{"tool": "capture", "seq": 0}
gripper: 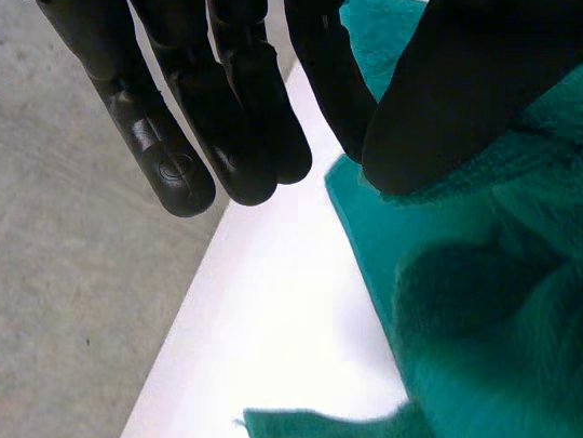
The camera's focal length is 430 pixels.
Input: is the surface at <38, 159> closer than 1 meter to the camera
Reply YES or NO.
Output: YES
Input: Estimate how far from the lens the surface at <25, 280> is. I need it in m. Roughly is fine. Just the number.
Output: 0.57
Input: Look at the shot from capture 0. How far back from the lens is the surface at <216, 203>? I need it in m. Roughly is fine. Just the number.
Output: 0.70
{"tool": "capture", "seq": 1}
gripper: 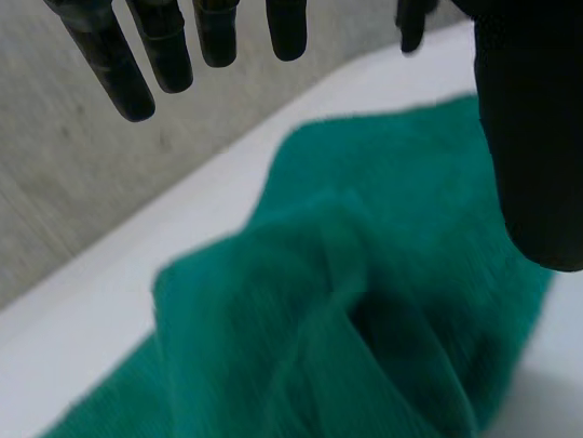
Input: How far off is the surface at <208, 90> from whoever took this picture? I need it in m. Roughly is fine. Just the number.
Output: 0.72
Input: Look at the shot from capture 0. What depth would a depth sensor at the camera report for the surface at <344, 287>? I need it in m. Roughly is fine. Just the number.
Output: 0.32
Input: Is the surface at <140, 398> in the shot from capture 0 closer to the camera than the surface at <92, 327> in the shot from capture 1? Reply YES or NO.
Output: NO
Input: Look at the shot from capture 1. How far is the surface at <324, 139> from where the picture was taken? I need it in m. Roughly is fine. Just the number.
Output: 0.30
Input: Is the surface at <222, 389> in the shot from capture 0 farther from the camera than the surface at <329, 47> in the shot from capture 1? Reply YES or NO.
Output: NO
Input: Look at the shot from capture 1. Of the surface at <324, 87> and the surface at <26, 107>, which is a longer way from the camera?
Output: surface at <324, 87>
